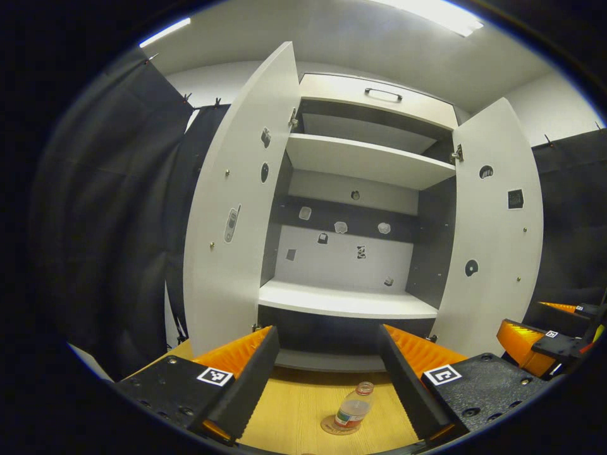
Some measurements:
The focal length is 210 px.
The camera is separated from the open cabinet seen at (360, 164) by 59.7 cm.
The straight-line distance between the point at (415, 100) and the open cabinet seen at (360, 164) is 32.7 cm.
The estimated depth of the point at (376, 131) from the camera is 61.3 cm.
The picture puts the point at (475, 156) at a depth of 33.5 cm.
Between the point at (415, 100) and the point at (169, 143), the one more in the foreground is the point at (415, 100).
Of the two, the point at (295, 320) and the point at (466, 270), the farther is the point at (295, 320).
